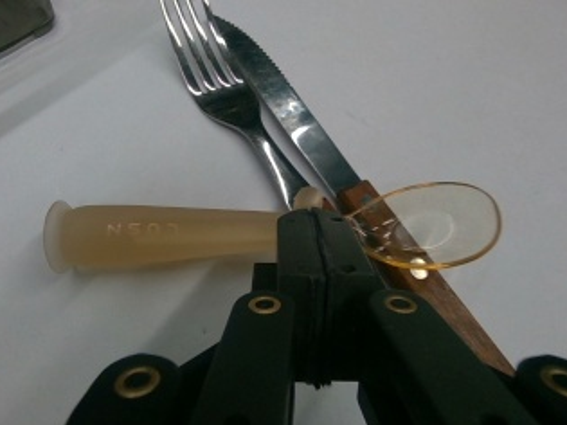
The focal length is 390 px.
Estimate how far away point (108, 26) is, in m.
0.172
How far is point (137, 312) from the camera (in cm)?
11.6
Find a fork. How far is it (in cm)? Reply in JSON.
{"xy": [224, 96], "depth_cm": 15.6}
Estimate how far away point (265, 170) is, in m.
0.146
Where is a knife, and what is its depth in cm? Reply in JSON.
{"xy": [351, 189], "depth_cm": 13.5}
